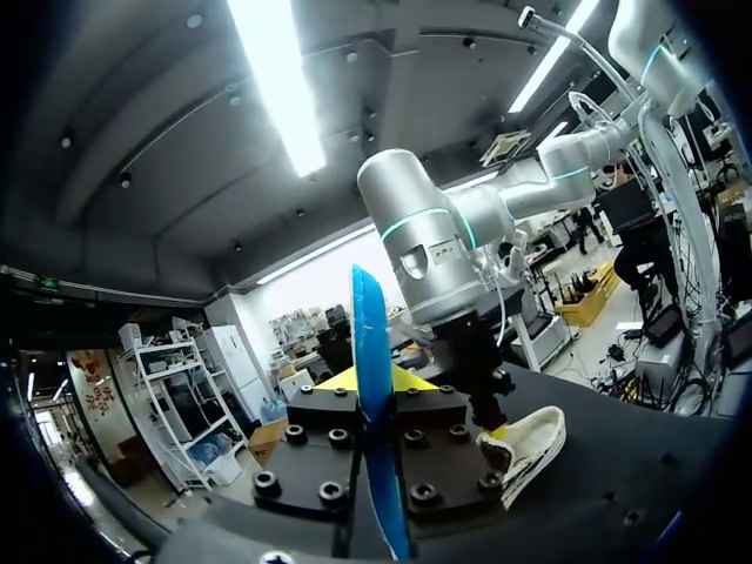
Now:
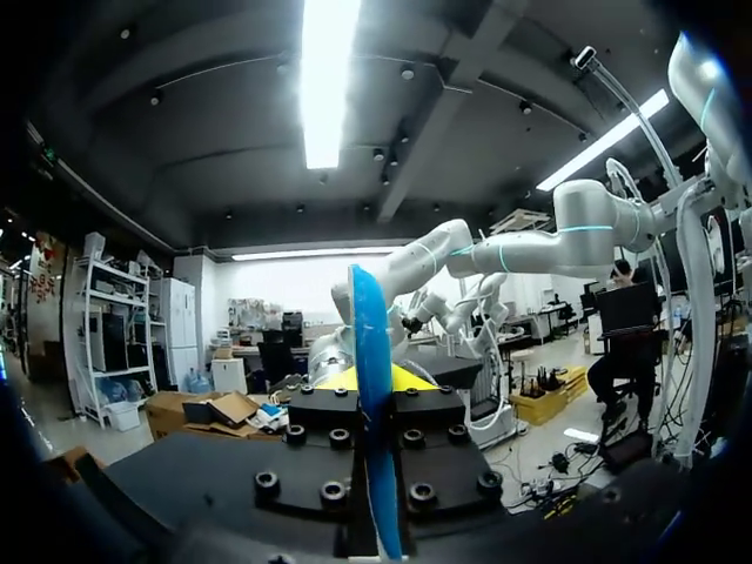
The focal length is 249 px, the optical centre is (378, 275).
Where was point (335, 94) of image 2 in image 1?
[302, 105]
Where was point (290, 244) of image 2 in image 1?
[306, 248]
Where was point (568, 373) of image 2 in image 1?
[597, 271]
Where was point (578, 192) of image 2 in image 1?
[557, 149]
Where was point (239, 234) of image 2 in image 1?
[254, 260]
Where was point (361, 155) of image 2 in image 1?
[338, 143]
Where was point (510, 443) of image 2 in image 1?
[569, 349]
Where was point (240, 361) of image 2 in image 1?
[304, 371]
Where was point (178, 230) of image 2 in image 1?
[197, 283]
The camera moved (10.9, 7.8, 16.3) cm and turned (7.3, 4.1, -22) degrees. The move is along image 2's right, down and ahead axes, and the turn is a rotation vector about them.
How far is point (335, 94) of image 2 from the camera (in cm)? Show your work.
Same point in image 1: (302, 105)
Lens distortion: too large to triangulate
Depth by eye ~ 131.4 cm
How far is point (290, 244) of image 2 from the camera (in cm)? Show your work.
Same point in image 1: (306, 248)
Lens distortion: small
Corrected for the turn = (306, 248) rotated by (-7.3, -4.1, 22) degrees = (297, 250)
Disparity in x = 297 - 290 = 7 px, too small to triangulate
Depth by eye ~ 441.1 cm
